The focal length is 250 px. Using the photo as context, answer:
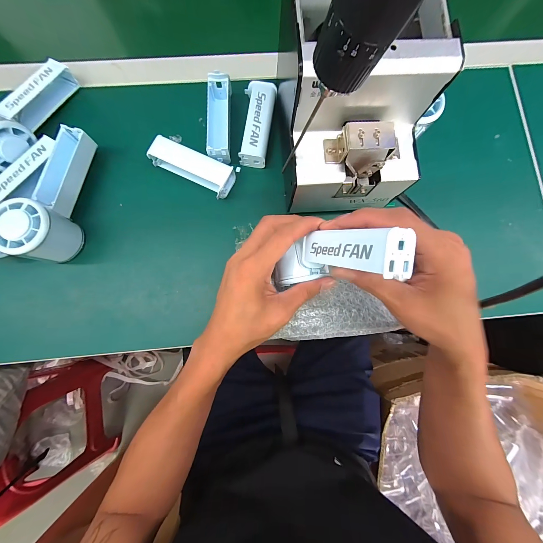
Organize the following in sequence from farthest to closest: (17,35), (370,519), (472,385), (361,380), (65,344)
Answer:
(17,35)
(361,380)
(65,344)
(370,519)
(472,385)

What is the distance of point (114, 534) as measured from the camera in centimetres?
23.6

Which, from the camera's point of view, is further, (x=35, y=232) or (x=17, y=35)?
(x=17, y=35)

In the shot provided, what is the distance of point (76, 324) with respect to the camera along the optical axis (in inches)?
11.48

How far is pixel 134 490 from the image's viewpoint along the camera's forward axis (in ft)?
0.836

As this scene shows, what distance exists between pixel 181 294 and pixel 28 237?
153mm

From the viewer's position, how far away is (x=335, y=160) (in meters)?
0.241

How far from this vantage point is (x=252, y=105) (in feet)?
1.010

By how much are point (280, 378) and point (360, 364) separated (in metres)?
0.166

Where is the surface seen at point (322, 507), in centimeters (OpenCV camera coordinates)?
(5.5, 25.5, 26.7)

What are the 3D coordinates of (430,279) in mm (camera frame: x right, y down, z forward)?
(119, 6, 186)

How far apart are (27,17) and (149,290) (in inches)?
78.88

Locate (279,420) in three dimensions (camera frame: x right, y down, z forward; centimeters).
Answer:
(1.4, 24.8, 40.9)

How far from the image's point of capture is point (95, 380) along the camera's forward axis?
2.839 ft

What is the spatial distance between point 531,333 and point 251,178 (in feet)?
2.224

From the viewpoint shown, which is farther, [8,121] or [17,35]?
[17,35]

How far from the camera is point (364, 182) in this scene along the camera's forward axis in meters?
0.250

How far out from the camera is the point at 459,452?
0.839 feet

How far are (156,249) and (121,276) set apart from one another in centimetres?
5.2

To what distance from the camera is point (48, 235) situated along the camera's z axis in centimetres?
25.0

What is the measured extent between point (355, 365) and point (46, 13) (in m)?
2.224

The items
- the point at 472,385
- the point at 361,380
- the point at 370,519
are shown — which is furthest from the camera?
the point at 361,380

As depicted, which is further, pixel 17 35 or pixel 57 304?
pixel 17 35
